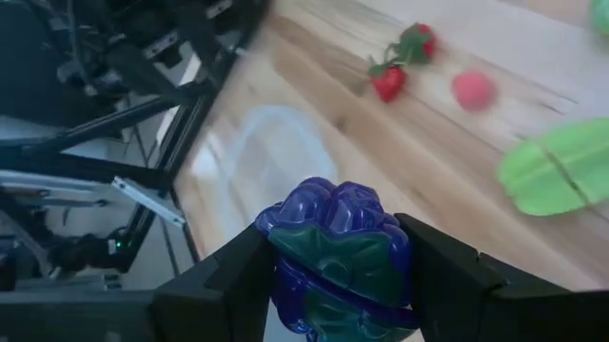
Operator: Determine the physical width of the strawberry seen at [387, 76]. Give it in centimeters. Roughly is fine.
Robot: 4 centimeters
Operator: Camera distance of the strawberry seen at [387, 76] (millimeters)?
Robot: 292 millimeters
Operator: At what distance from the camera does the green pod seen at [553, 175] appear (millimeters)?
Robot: 186 millimeters
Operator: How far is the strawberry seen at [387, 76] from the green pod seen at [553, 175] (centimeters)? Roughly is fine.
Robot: 16 centimeters
